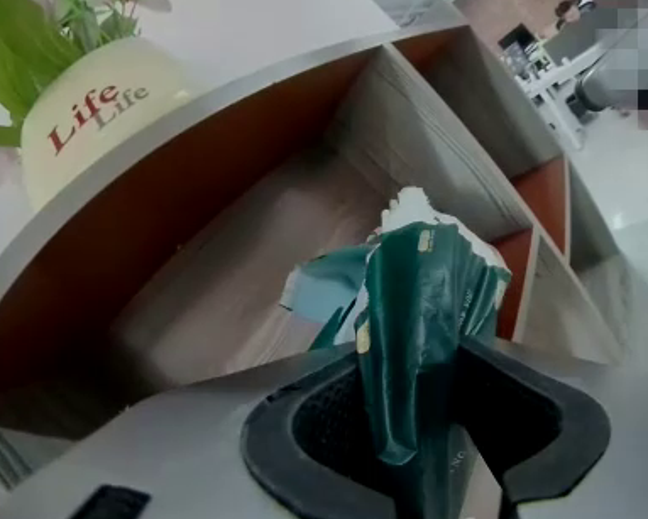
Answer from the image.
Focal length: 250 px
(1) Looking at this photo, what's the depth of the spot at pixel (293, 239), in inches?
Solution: 9.4
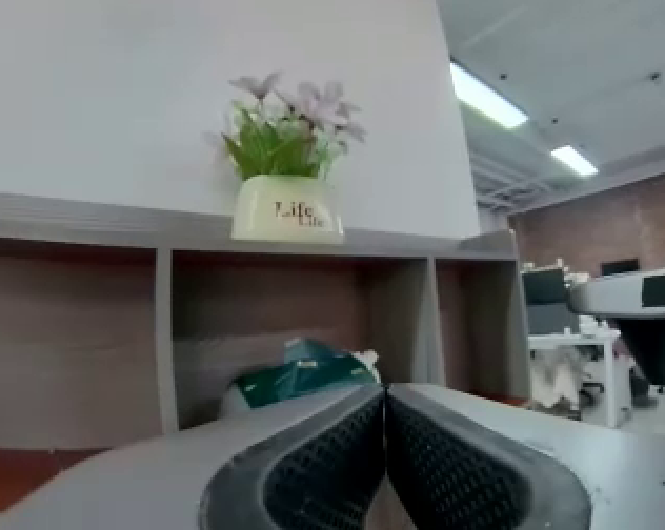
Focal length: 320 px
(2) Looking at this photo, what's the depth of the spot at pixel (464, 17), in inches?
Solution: 59.8
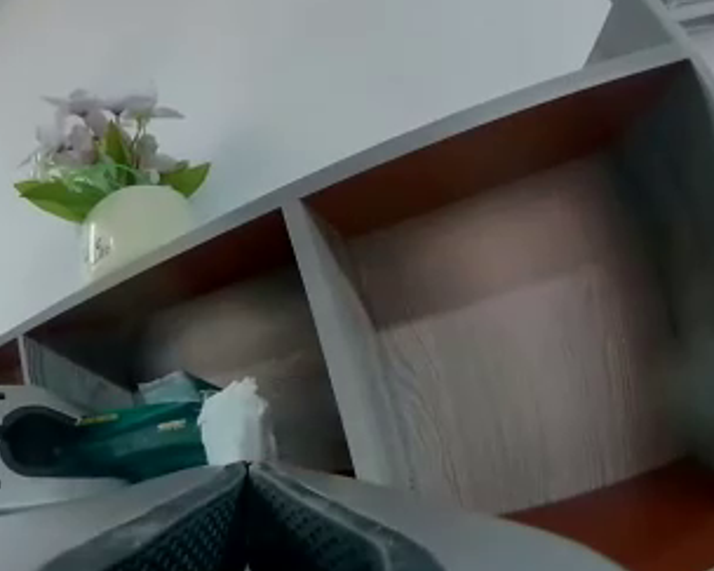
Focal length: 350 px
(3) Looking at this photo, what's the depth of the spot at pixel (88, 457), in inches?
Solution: 6.9
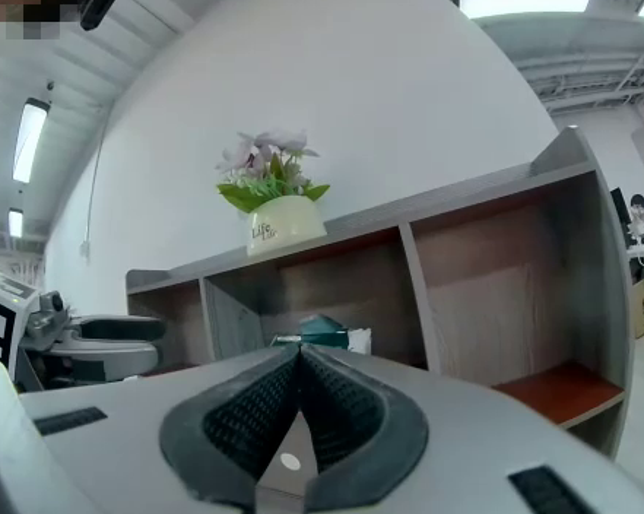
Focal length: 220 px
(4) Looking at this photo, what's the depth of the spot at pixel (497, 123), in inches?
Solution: 11.3
